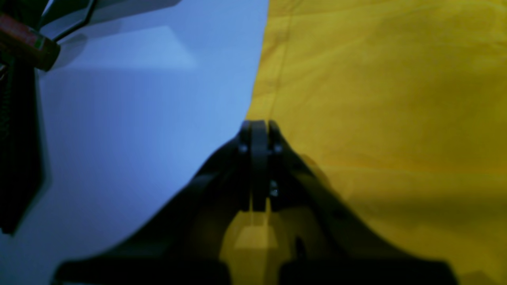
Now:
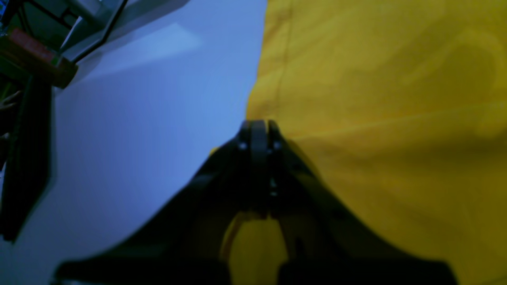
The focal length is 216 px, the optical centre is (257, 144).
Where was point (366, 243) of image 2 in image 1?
on the gripper
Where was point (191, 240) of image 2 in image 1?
on the gripper
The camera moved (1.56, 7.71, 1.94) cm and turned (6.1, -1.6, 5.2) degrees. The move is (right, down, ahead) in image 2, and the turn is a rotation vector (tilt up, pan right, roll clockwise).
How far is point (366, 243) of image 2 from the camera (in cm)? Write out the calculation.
Match in image 1: it moves with the camera, so can't triangulate
Depth by eye ≈ 5.4 cm
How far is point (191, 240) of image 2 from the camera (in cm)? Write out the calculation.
Match in image 1: it moves with the camera, so can't triangulate
Depth by eye ≈ 6.0 cm
